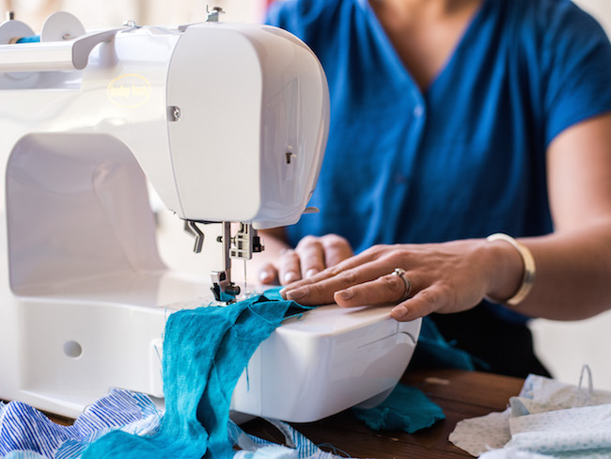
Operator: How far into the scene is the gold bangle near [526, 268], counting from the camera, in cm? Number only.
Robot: 98.9
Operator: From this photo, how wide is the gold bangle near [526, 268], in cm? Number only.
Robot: 6.3
